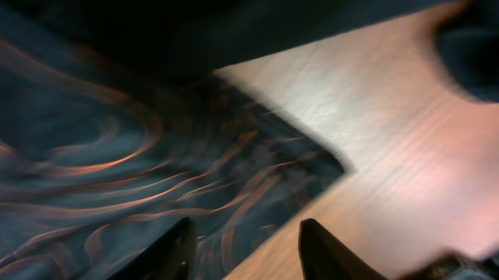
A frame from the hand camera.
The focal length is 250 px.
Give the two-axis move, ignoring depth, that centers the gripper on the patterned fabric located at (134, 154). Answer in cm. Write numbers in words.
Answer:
left by six centimetres / up by one centimetre
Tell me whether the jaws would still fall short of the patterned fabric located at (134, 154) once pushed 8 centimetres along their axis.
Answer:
no
